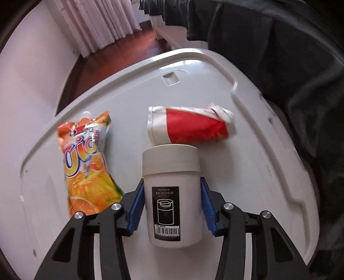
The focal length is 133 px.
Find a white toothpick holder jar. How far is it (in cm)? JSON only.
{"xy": [173, 193], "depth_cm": 8.6}
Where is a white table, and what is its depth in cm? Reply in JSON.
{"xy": [258, 172], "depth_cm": 11.9}
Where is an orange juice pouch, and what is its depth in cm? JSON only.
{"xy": [85, 161], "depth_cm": 10.8}
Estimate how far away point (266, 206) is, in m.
0.104
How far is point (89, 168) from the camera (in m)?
0.105
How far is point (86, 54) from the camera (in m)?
1.065
